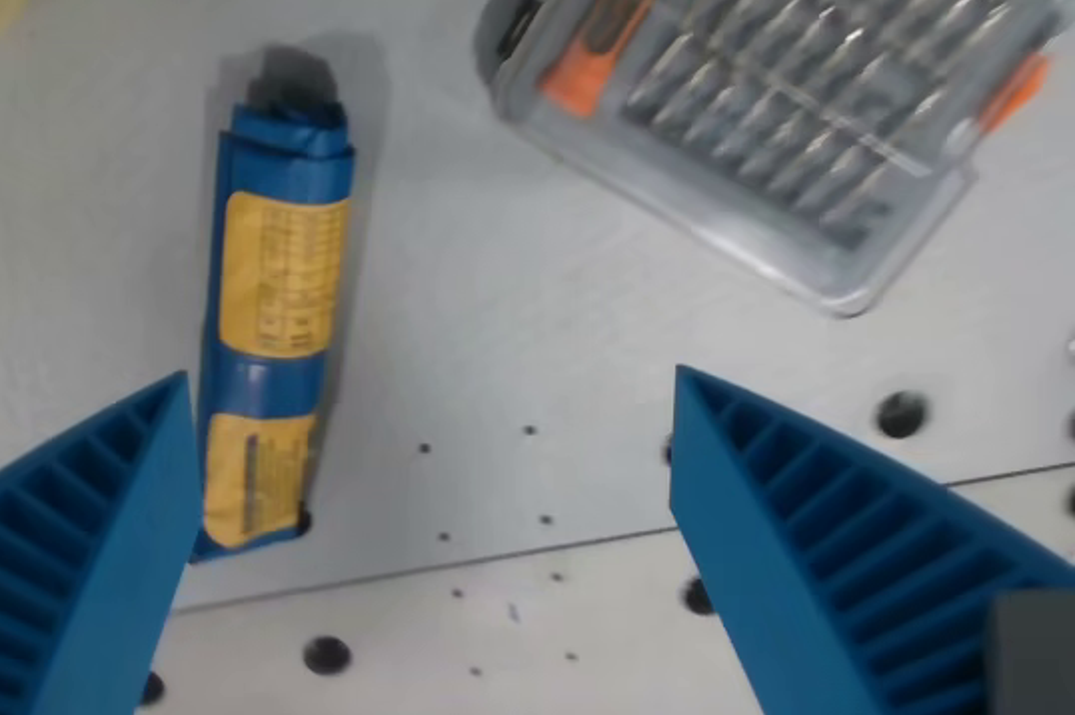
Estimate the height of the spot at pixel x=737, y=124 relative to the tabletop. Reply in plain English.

Its height is 1.5 centimeters.

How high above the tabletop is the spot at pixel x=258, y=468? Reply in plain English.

Its height is 2.8 centimeters.

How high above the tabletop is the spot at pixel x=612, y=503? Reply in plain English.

It's 0.0 centimeters up.

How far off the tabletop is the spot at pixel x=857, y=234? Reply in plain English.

It's 1.6 centimeters up.

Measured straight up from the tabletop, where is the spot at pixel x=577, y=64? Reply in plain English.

It's 1.8 centimeters up.

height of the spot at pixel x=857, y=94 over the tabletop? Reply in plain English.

Its height is 1.5 centimeters.

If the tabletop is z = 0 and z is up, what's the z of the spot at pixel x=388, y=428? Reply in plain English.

Its height is 0.0 centimeters.

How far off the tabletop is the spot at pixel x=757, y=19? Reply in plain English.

It's 1.6 centimeters up.

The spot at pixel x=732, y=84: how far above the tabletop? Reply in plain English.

It's 1.6 centimeters up.

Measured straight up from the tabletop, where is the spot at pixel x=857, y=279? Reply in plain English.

Its height is 1.7 centimeters.

